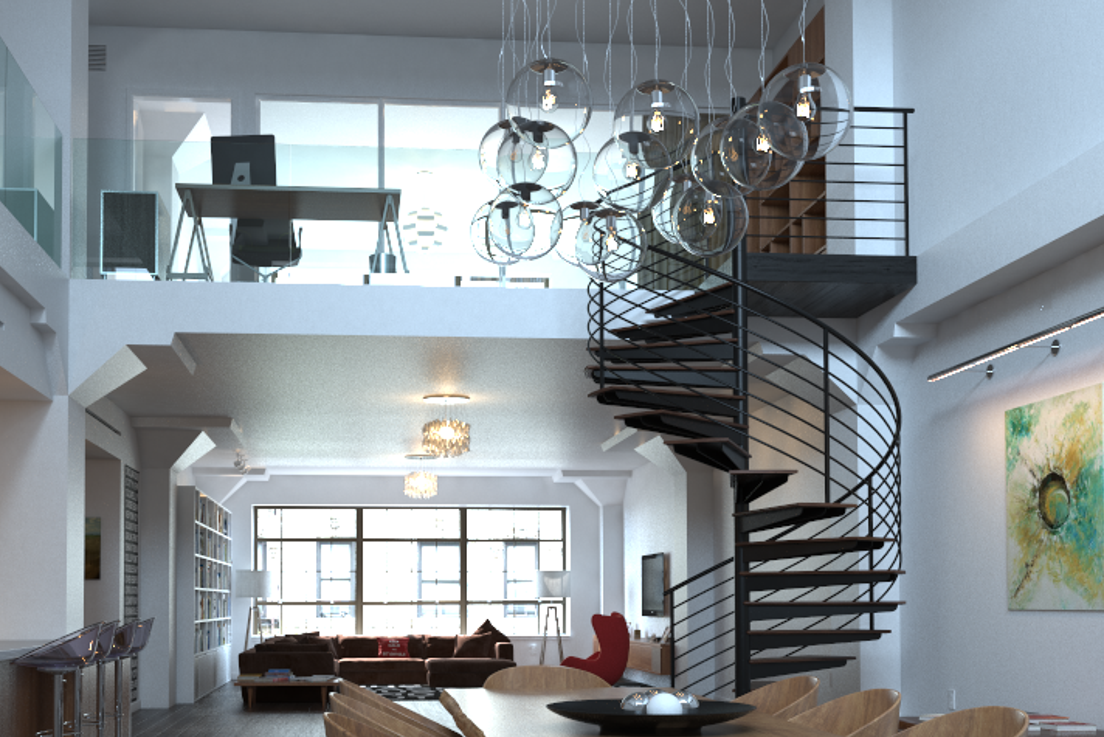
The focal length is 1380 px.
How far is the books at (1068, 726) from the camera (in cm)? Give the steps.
Endpoints: (1040, 726), (1097, 728)
Physical span ≈ 29.1 cm
Apparent span = √((1097 - 1040)² + (728 - 726)²) = 57 px
Depth = focal length · physical span / apparent span = 1380 · 29.1 / 57 = 704.5 cm
